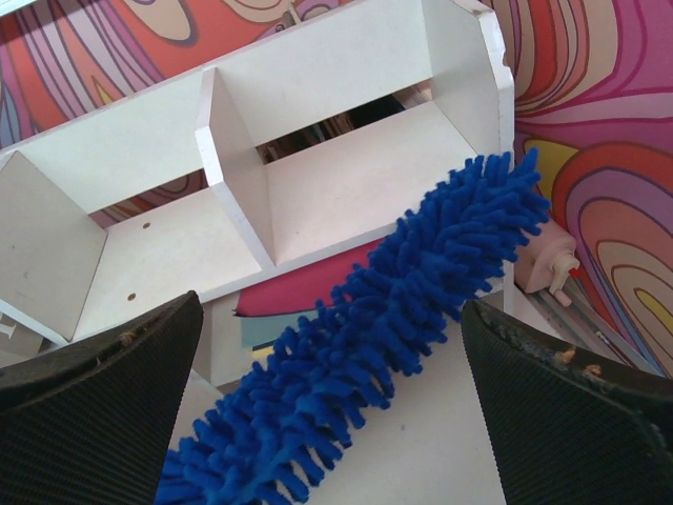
1. camera to the spot at pixel x=248, y=169 distance pls
Answer in cm. Round it. Number only.
34
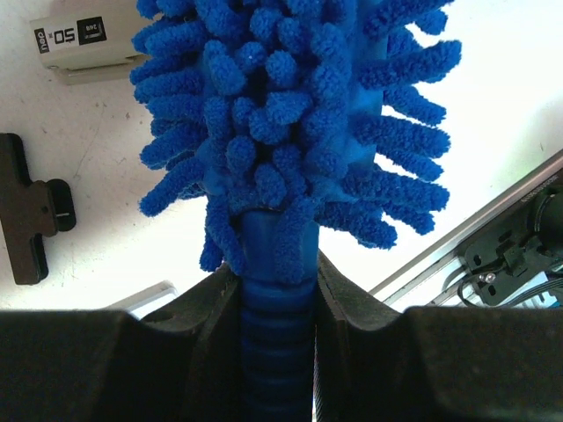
2. camera to the spot at pixel x=544, y=34 distance pls
Answer in cm. Round it. Number only.
30
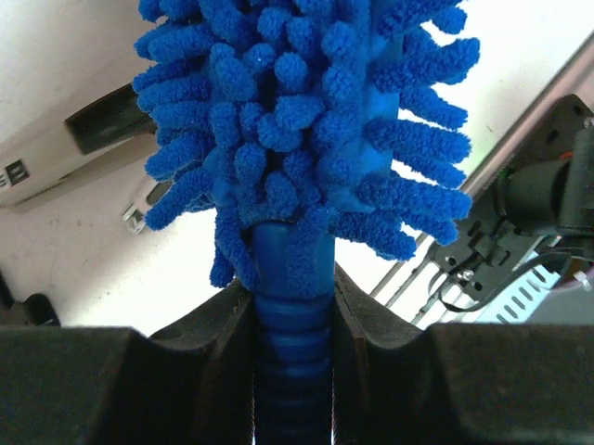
3. camera to the spot at pixel x=241, y=40 distance pls
Answer in cm. Round it. Number only.
9
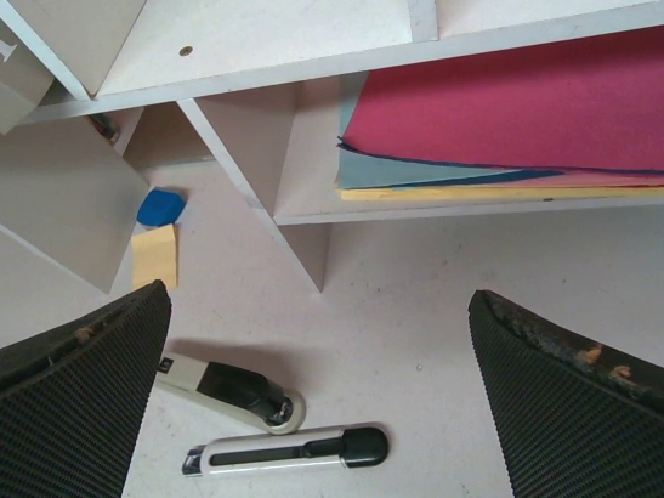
4. camera to the spot at pixel x=356, y=190 distance pls
Answer in cm. Round it. Number only.
32
